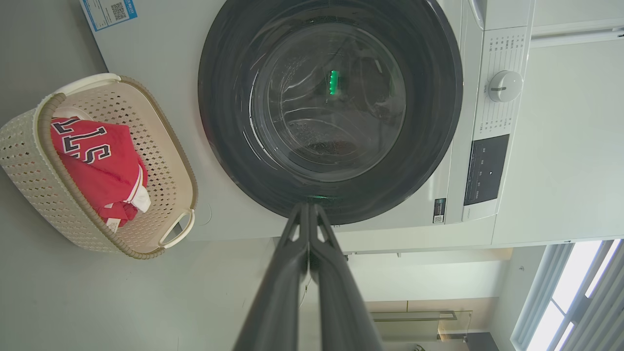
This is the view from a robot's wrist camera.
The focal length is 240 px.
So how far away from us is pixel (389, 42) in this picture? ~41.1 centimeters
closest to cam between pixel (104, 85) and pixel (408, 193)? pixel (104, 85)
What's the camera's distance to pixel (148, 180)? ~47.5 centimeters
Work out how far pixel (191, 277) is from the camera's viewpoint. ~66.9 centimeters
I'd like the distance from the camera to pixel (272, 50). ~42.1 centimeters
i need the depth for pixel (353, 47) ~42.7 centimeters
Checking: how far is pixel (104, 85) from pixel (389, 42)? ~45.0 centimeters
